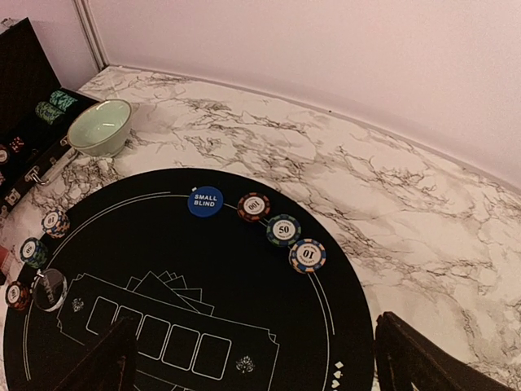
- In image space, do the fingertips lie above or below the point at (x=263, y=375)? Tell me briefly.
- The fingertips appear above the point at (x=263, y=375) in the picture.
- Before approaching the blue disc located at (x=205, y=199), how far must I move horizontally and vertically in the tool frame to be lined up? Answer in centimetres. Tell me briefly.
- Move 6.5 centimetres to the left and 8.4 centimetres down.
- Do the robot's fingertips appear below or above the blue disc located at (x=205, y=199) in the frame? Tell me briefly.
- In the frame, the robot's fingertips are below the blue disc located at (x=205, y=199).
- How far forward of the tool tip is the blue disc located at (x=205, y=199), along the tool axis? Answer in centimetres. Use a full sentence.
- The gripper's remaining advance to be level with the blue disc located at (x=205, y=199) is 27.1 centimetres.
